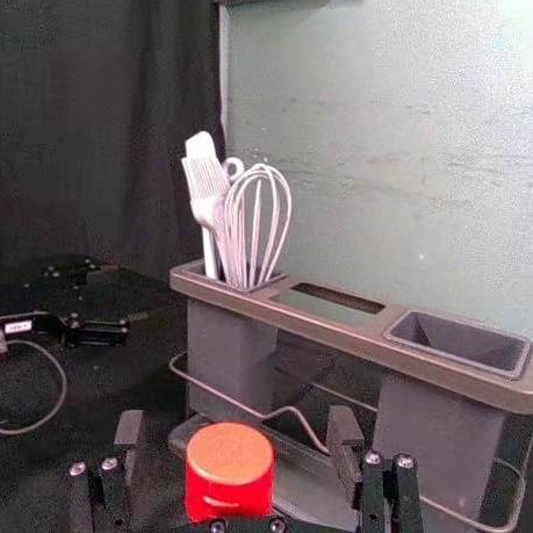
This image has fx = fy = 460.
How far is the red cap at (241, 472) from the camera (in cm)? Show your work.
Physical size ~ 2.8 cm
Opposite edges: (185, 472), (273, 472)
Size in the image = 273 - 185 = 88 px
Distance from the camera = focal length * physical size / size in the image = 460 * 2.8 / 88 = 14.6 cm
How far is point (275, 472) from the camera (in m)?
0.352
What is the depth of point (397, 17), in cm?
70.7
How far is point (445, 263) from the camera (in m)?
0.750
